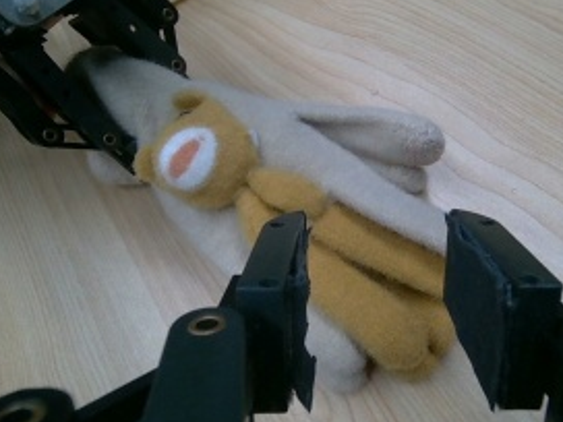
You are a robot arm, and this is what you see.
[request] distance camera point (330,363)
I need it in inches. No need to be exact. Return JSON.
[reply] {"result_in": 6}
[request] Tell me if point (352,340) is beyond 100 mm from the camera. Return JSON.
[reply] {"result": true}
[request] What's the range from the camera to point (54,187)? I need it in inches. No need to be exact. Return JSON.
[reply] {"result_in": 11}
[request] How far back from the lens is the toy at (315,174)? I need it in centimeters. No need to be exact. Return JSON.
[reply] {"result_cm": 17}
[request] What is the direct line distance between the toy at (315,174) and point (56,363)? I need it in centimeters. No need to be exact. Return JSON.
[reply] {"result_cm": 14}
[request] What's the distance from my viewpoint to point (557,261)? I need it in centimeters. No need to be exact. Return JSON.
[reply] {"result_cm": 17}
